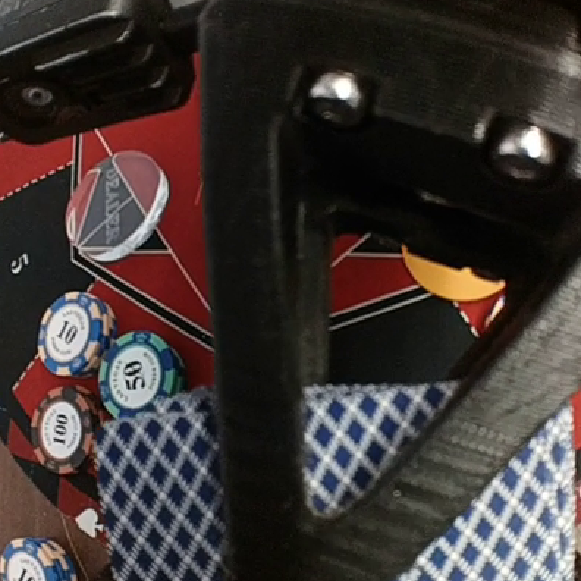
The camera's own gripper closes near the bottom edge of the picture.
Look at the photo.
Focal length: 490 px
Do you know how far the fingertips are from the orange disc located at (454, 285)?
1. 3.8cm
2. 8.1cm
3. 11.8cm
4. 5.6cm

3. 11.8cm

